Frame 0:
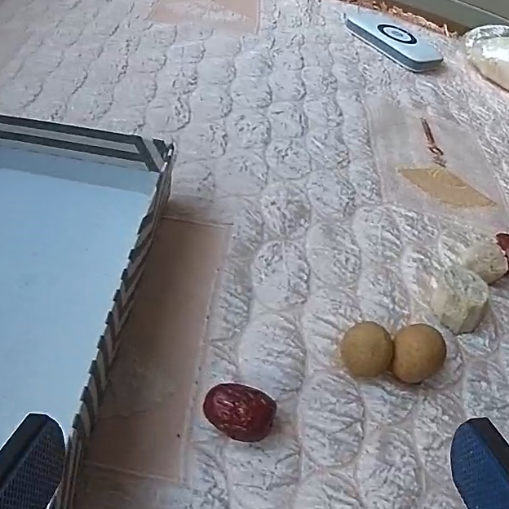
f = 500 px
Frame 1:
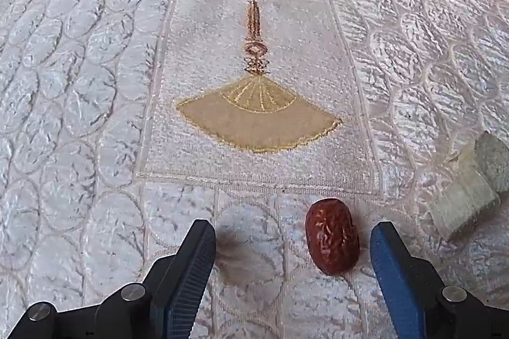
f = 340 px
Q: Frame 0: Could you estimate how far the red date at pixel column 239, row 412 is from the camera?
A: 7.3 inches
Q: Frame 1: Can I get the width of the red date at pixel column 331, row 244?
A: 0.7 inches
